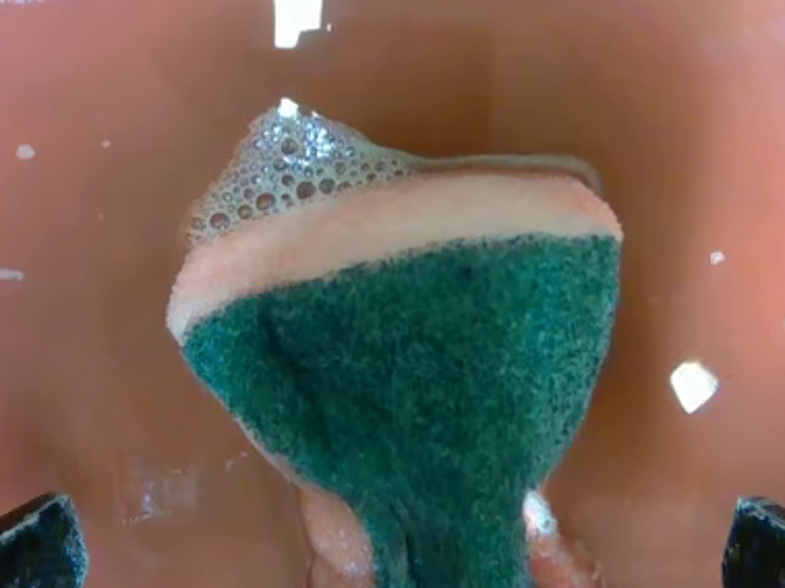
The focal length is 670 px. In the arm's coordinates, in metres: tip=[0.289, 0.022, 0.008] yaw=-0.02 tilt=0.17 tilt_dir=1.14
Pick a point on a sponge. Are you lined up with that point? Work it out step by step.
Sponge: pixel (409, 384)
Going straight down, the gripper lands at: (398, 533)
Offset right in the picture: about 0.000 m
Offset up in the picture: about 0.028 m
Picture right, in the arm's axes = (cos(yaw), sin(yaw)) = (cos(-0.02), sin(-0.02)) = (1.000, -0.020)
Picture up, in the arm's axes = (-sin(yaw), cos(yaw)) = (0.020, 1.000)
Move = offset right * picture right + offset up * picture up = 0.000 * (1.000, -0.020) + 0.028 * (0.020, 1.000) = (0.001, 0.028) m
New position = tip + move = (0.289, 0.022) + (0.001, 0.028) = (0.290, 0.050) m
Distance to move = sqrt(0.001^2 + 0.028^2) = 0.028 m
Lined up (within 0.02 m)? 0.028 >= 0.02, so no
